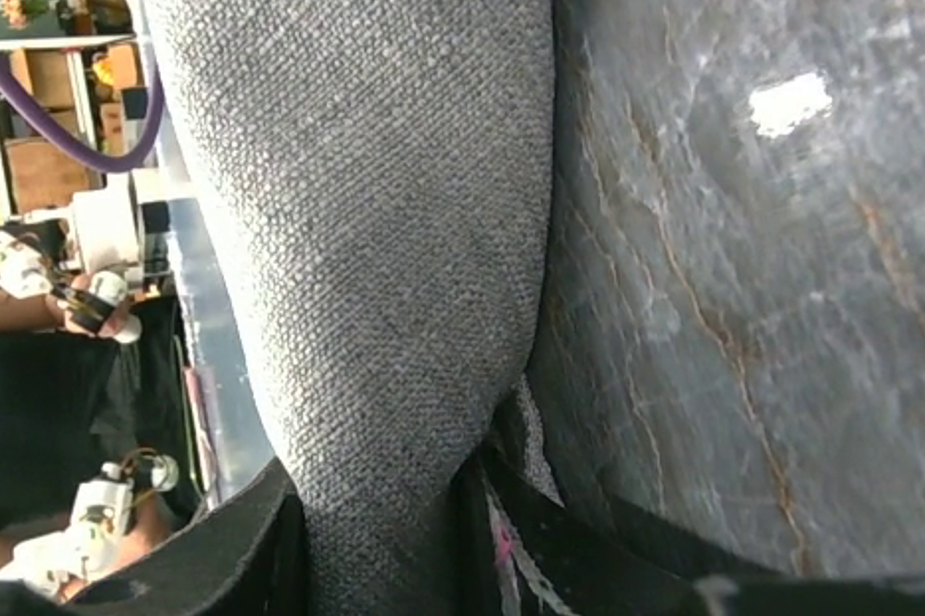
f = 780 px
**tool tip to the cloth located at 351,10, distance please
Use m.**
0.082 meters

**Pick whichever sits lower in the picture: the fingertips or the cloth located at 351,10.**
the fingertips

